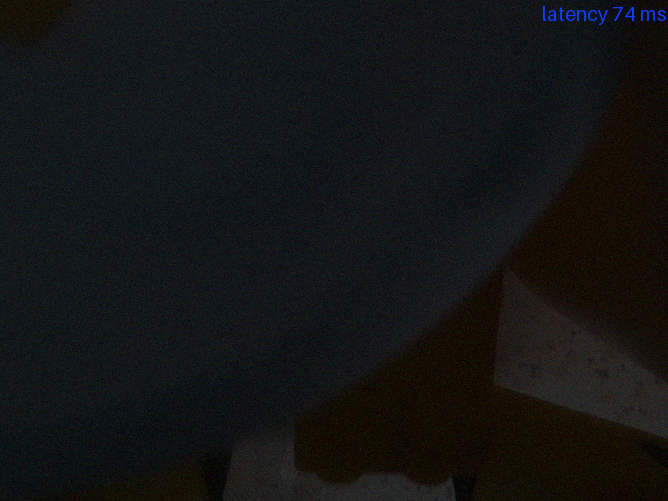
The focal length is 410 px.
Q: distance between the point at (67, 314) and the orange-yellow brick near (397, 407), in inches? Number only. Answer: 3.0
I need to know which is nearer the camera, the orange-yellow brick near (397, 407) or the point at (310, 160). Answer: orange-yellow brick near (397, 407)
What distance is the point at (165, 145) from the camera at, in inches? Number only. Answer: 3.4
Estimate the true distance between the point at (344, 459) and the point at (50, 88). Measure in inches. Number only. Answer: 3.6
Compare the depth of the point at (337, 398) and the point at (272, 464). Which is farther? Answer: point at (272, 464)
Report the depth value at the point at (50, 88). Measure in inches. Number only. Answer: 3.3
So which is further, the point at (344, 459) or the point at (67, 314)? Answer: point at (67, 314)
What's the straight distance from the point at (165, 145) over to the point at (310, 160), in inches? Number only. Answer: 1.2
